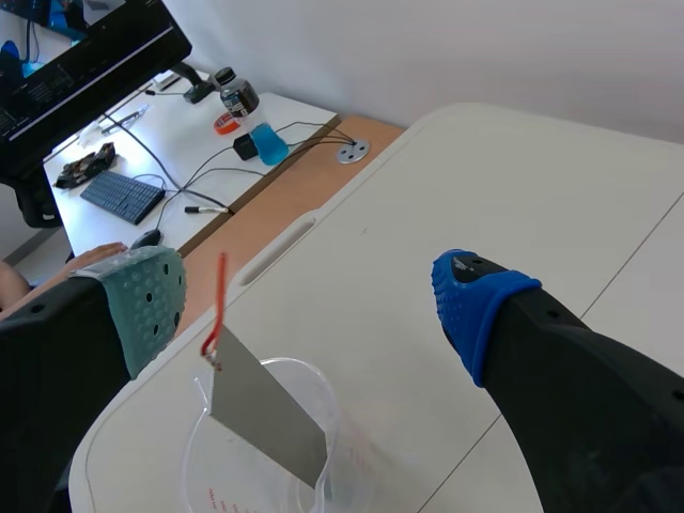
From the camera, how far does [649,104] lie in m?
0.473

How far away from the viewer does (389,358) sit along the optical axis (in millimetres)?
321

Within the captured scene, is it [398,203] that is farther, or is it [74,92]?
[74,92]

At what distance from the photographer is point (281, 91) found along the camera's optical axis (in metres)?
1.200

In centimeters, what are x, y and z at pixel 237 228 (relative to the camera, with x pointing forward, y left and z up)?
(88.8, 23.4, 5.5)

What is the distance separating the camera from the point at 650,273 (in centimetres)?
28.5

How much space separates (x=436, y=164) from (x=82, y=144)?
1613 millimetres

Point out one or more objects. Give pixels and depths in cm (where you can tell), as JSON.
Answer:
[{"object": "keyboard", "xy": [121, 195], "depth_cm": 116.1}, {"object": "bottle", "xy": [241, 104], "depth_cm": 86.1}, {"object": "orange handle", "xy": [219, 300]}]

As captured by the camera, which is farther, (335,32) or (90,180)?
(90,180)

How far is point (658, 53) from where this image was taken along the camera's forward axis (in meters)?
0.432

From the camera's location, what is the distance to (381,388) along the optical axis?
308 mm

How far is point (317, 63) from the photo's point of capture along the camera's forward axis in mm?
957

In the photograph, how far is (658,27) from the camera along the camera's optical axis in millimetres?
416

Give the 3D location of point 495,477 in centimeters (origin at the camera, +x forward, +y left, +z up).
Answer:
(24.7, -8.8, -13.3)

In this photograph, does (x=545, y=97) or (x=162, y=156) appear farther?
(x=162, y=156)

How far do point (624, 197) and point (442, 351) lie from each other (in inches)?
7.52

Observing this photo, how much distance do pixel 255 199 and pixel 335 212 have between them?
520mm

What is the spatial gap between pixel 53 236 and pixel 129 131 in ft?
6.350
